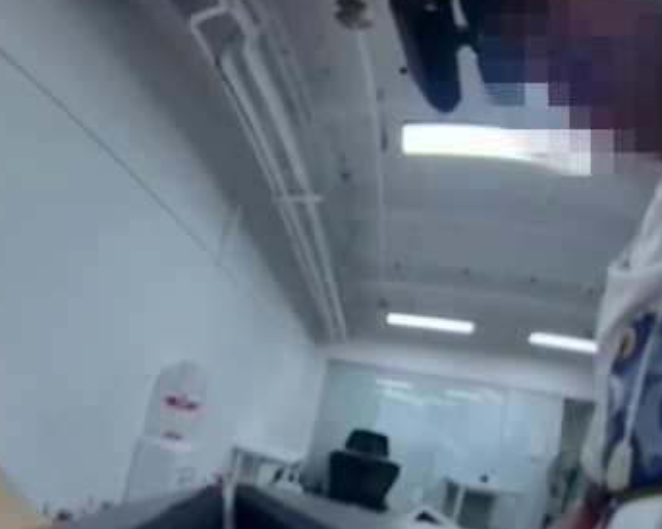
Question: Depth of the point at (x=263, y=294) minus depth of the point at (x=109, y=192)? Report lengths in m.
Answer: 1.83

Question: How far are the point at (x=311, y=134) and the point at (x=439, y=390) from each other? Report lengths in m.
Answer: 4.55

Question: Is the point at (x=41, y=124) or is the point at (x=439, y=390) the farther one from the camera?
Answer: point at (x=439, y=390)

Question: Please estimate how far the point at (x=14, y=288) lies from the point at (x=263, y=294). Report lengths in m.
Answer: 2.37

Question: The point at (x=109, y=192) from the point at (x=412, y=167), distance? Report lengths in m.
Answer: 2.84

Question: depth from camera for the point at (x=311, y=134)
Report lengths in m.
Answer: 2.35

